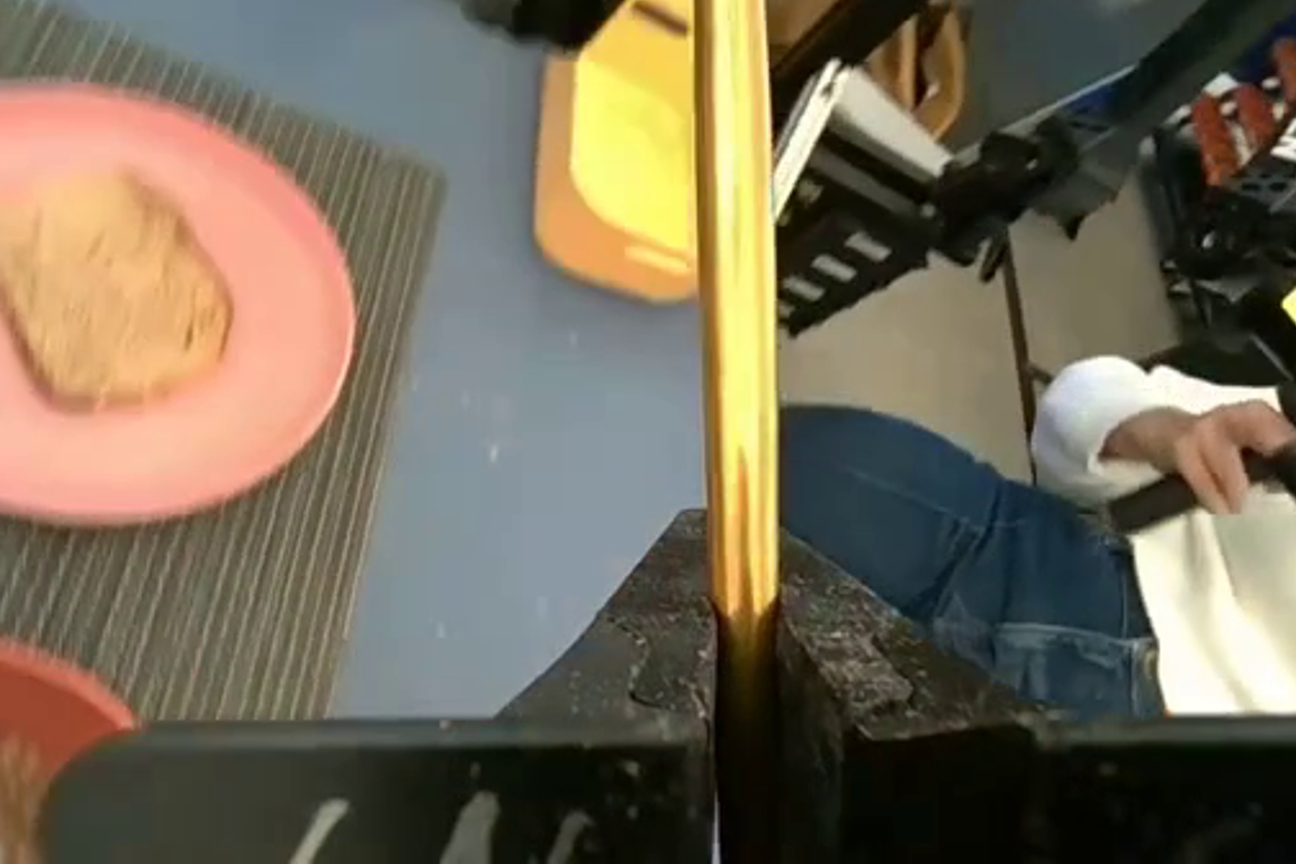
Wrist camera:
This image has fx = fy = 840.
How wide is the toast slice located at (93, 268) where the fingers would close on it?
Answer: 3.3 inches.
